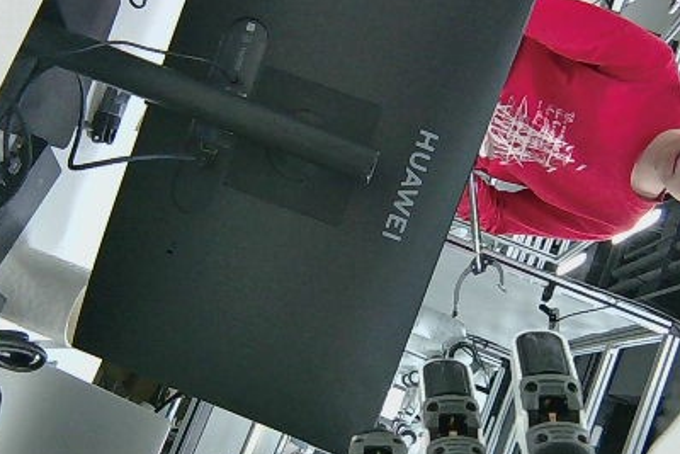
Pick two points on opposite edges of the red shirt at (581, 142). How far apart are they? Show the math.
Real span ≈ 47.5 cm
Edge pixels: (547, 235), (627, 21)
Span in pixels = sqrt((627 - 547)^2 + (235 - 21)^2) = 228 px
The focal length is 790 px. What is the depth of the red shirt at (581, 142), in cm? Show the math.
Distance from the camera = focal length * real span / span in pixels = 790 * 47.5 / 228 = 164.6 cm
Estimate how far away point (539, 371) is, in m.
0.25
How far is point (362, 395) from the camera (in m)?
0.75
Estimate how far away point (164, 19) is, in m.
0.92
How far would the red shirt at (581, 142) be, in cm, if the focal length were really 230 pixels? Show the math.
Distance from the camera = focal length * real span / span in pixels = 230 * 47.5 / 228 = 47.9 cm
